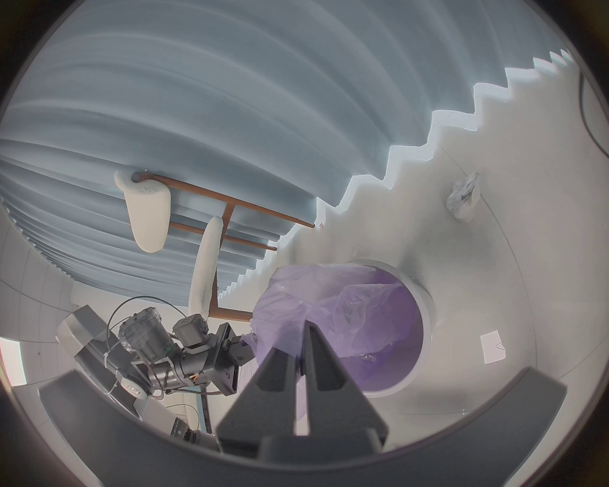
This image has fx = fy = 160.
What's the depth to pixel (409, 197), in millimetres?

435 mm.

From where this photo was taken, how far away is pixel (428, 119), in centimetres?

33.6 cm.

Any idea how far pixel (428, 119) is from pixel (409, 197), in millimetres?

258 mm.

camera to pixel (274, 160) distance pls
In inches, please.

17.8 in.

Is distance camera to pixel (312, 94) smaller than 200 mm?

No.

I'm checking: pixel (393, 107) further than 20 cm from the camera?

Yes.

